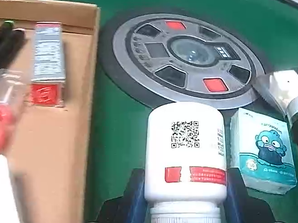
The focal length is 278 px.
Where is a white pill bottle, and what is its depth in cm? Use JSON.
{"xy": [184, 135], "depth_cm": 10.6}
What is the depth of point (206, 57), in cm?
32.4
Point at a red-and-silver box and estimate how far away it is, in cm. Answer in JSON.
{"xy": [48, 68], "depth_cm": 19.8}
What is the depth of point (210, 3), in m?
0.464
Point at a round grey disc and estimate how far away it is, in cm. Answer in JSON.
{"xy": [182, 59], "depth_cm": 30.7}
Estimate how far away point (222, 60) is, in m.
0.330
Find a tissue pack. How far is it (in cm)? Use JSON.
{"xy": [265, 154], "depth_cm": 21.6}
